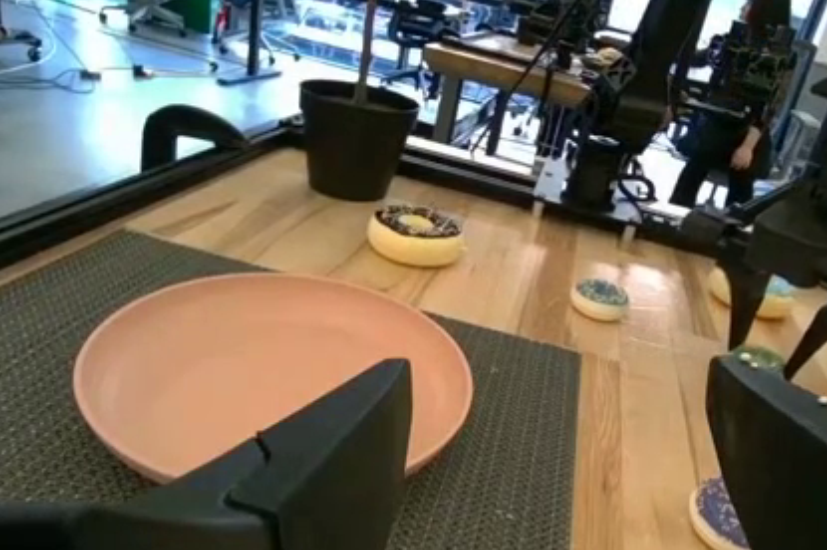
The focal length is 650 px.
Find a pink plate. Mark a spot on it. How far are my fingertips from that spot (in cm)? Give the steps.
Where the fingertips would meet: pixel (566, 391), depth ≈ 11.0 cm
Pink plate: pixel (208, 361), depth ≈ 35.4 cm
Ahead = object depth - fingertip depth = 35.4 - 11.0 = 24.4 cm
Right of the fingertips ≈ -17.4 cm
Down from the fingertips ≈ 2.7 cm
Total distance = sqrt(ahead^2 + right^2 + down^2) = sqrt(24.4^2 + (-17.4)^2 + 2.7^2) = 30.1 cm
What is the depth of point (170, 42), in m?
4.536
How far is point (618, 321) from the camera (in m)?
0.539
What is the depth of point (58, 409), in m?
0.305
